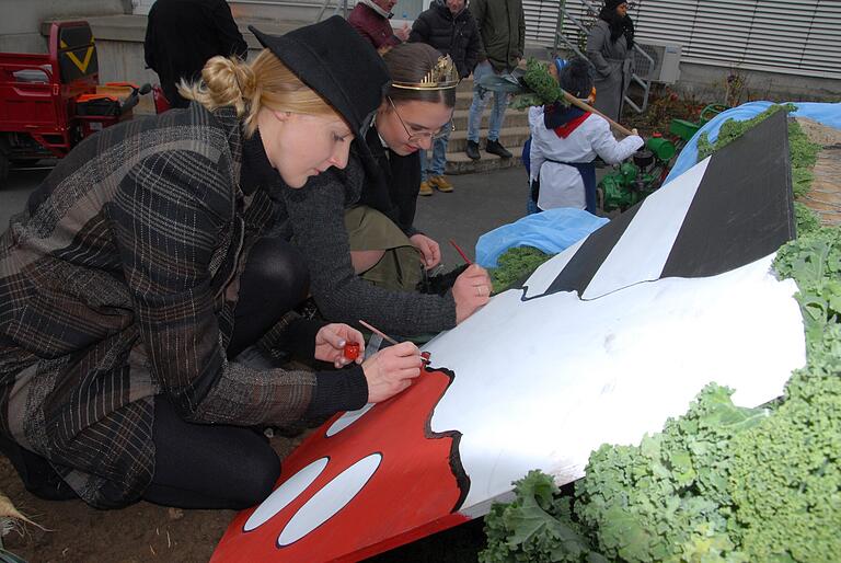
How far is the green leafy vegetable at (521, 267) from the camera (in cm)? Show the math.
Opposite edges: (493, 293), (541, 250)
Real size ≈ 24.7 cm
Size in pixels = sqrt((541 - 493)^2 + (293 - 250)^2) = 64 px
Focal length ≈ 680 px
Depth = focal length * real size / size in pixels = 680 * 24.7 / 64 = 262.4 cm
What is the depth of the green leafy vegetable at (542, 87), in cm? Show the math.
Opposite edges: (513, 91), (563, 91)
Real size ≈ 25.4 cm
Size in pixels = 563 - 513 = 50 px
Depth = focal length * real size / size in pixels = 680 * 25.4 / 50 = 345.4 cm
